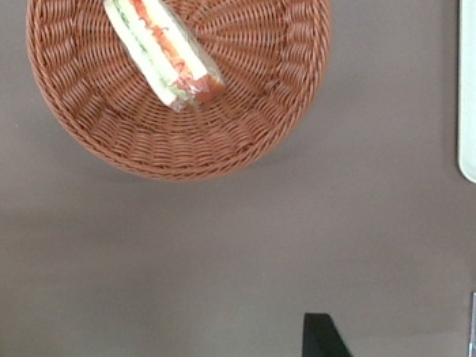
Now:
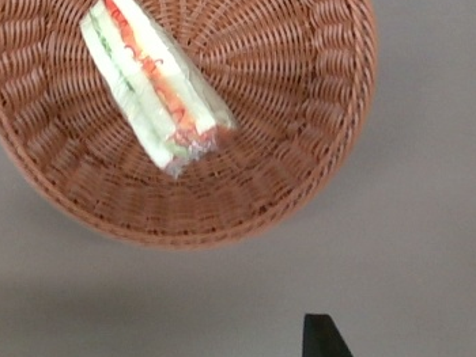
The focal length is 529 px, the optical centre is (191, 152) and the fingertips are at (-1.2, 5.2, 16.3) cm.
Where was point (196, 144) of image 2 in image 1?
[193, 87]
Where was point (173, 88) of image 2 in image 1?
[176, 48]
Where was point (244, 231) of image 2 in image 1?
[230, 165]
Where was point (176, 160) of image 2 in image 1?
[178, 100]
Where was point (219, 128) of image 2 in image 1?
[210, 77]
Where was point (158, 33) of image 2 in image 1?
[164, 8]
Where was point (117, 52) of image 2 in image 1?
[133, 23]
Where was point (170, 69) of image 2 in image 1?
[174, 35]
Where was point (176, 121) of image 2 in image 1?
[178, 71]
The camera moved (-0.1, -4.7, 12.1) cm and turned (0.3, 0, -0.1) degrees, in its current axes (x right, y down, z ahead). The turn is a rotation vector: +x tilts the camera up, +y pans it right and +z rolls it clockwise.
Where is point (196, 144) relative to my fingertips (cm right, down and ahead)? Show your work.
Match in image 1: (193, 87)
Lens distortion: small
With the camera's turn undone = (193, 87) rotated by (-0.3, 0, 0.1) degrees = (193, 90)
Disparity in y = 90 - 144 = -54 px
Pixels from centre = 90 - 152 = -62 px
Depth = (focal length * move down - pixels from centre * move ahead) / disparity = (529 * (-4.7) - (-62) * 12.1) / (-54) = (-2486.3 - (-750.2)) / (-54) = -1736.1 / (-54) = 32.1 cm
Right of the camera = (x - centre x) * depth / focal length = (196 - 191) * 32.1 / 529 = 0.3 cm
Down from the camera = (y - centre y) * depth / focal length = (144 - 152) * 32.1 / 529 = -0.5 cm
Offset = (right, down, depth) - fingertips = (0.3, -0.5, 32.1) - (-1.2, 5.2, 16.3) = (1.5, -5.7, 15.8) cm
Is that point where the fingertips would close? no
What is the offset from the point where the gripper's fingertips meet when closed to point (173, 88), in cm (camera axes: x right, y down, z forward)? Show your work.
Match in image 1: (176, 48)
Lens distortion: small
With the camera's turn undone = (176, 48) rotated by (-0.3, 0, 0.1) degrees = (176, 51)
Disparity in y = 51 - 88 = -37 px
Pixels from centre = 51 - 152 = -101 px
Depth = (focal length * move down - pixels from centre * move ahead) / disparity = (529 * (-4.7) - (-101) * 12.1) / (-37) = (-2486.3 - (-1222.1)) / (-37) = -1264.2 / (-37) = 34.2 cm
Right of the camera = (x - centre x) * depth / focal length = (173 - 191) * 34.2 / 529 = -1.2 cm
Down from the camera = (y - centre y) * depth / focal length = (88 - 152) * 34.2 / 529 = -4.1 cm
Offset = (right, down, depth) - fingertips = (-1.2, -4.1, 34.2) - (-1.2, 5.2, 16.3) = (0.0, -9.3, 17.9) cm
Is that point where the fingertips would close? no
